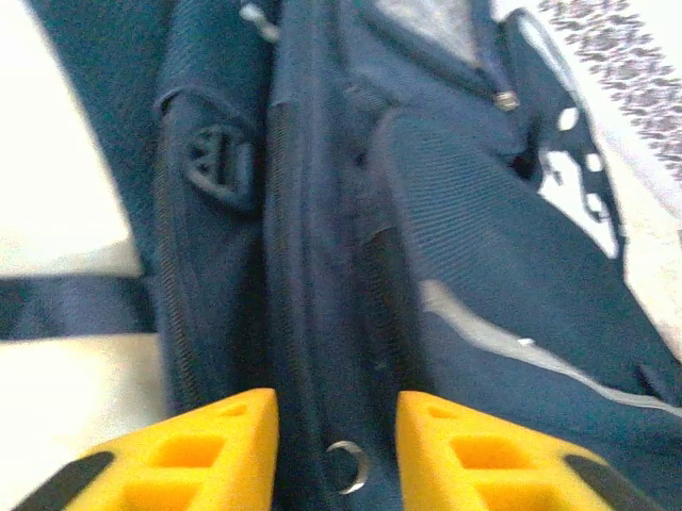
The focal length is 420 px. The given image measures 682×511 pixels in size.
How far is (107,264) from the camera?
17.5 centimetres

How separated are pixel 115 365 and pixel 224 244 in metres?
0.065

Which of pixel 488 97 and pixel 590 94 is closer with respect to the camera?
pixel 488 97

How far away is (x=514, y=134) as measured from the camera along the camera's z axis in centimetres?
25.4

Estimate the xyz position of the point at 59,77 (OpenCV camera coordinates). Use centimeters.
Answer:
(-12.2, -8.1, 18.4)

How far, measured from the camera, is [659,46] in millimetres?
510

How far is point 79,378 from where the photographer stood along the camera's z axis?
0.158 m

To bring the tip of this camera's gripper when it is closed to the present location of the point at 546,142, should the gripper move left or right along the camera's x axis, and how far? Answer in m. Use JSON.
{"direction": "right", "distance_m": 0.134}

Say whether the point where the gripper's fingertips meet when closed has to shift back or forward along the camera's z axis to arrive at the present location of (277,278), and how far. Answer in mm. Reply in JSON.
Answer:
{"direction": "forward", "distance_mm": 65}

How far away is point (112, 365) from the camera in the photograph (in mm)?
166

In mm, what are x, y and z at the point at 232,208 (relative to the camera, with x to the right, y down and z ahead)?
(-41, -21, 171)

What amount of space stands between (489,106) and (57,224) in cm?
23.4

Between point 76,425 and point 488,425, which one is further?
point 76,425

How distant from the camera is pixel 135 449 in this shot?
0.211ft

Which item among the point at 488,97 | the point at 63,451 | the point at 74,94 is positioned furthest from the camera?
the point at 488,97

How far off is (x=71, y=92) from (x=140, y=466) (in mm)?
186

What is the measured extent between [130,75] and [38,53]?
0.120 ft

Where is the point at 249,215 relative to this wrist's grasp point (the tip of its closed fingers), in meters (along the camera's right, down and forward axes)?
(-0.036, -0.053, 0.083)

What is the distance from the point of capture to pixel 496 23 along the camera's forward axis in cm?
29.7

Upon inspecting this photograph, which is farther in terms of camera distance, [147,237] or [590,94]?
[590,94]

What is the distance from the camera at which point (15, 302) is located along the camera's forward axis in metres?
0.153

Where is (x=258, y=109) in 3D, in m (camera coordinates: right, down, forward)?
(-0.035, -0.069, 0.193)

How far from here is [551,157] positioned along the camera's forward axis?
10.45 inches

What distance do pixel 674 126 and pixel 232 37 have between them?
26.50 inches

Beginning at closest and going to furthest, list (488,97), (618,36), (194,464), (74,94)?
(194,464)
(74,94)
(488,97)
(618,36)

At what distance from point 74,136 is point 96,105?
0.060ft

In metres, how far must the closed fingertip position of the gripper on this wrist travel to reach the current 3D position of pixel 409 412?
0.021
